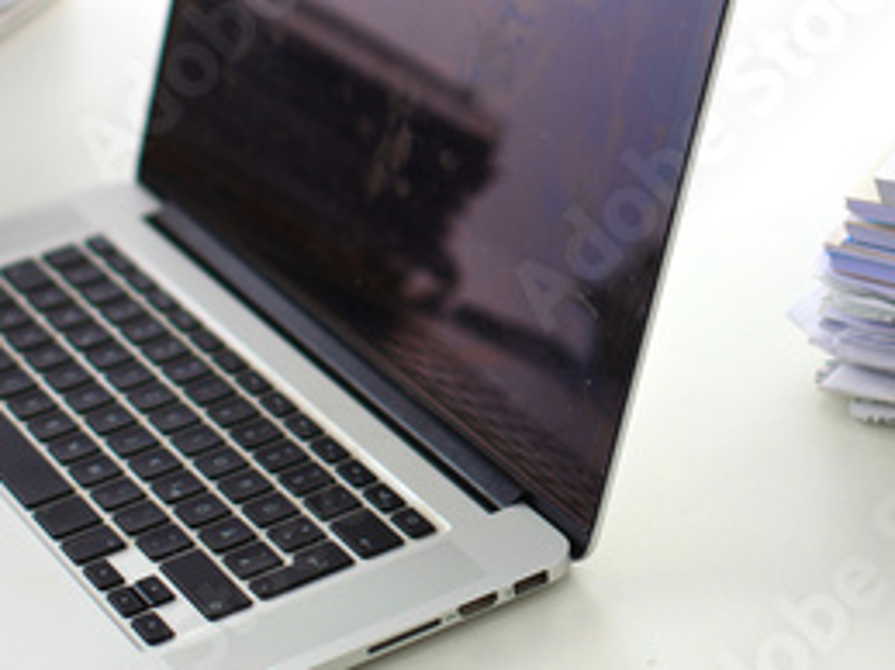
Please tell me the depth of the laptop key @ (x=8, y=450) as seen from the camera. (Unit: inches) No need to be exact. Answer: 45 in
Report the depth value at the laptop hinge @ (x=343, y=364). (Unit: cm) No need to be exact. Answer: 118 cm
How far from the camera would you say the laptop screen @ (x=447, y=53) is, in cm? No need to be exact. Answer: 117 cm
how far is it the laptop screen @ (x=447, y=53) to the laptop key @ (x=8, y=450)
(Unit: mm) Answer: 208 mm
